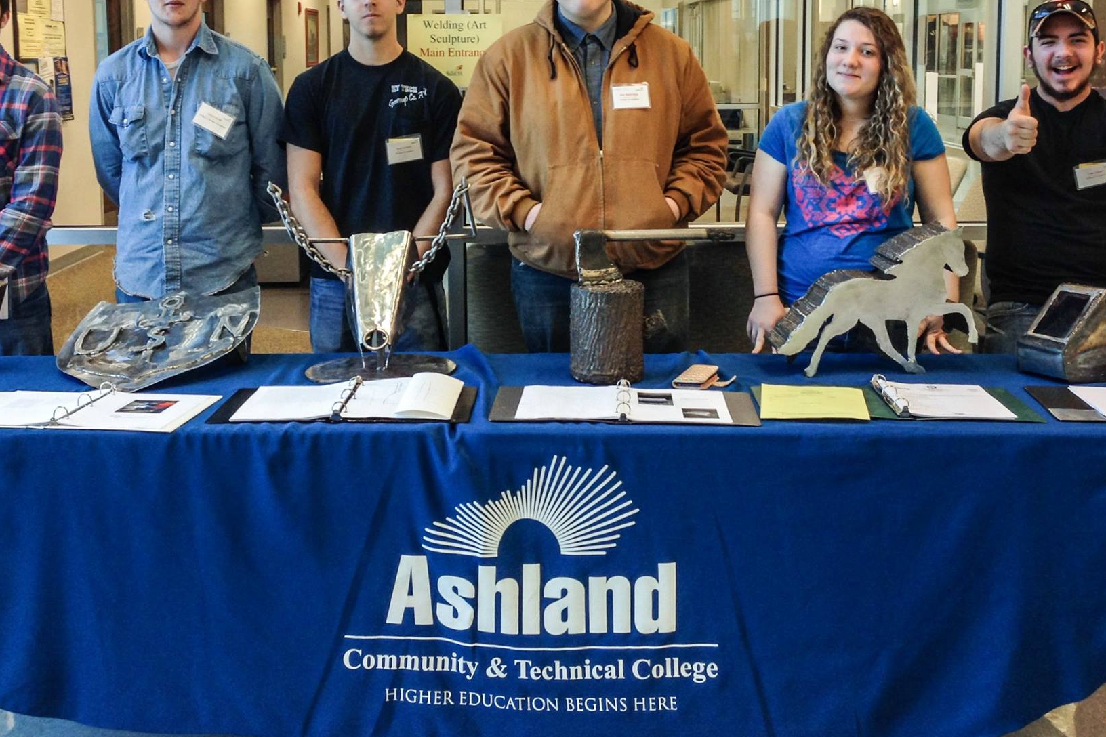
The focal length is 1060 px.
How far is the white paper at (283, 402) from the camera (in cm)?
197.2
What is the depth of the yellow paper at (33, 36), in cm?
461.7
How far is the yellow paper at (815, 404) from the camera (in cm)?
192.5
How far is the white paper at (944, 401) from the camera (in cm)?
194.0
